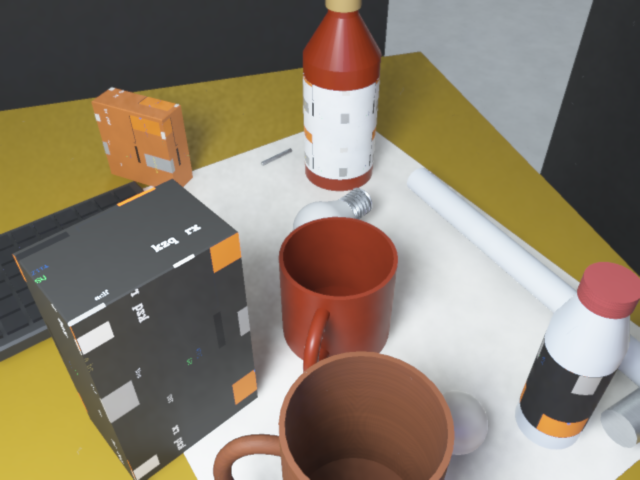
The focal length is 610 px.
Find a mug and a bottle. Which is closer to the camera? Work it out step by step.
Mug: at (336, 271), depth ≈ 49.0 cm
Bottle: at (578, 356), depth ≈ 33.8 cm
Depths: 33.8 < 49.0
Closer: bottle
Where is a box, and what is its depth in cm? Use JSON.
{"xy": [148, 321], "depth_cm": 30.9}
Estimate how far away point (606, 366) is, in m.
0.338
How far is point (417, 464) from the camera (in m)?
0.352
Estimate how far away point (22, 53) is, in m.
0.820
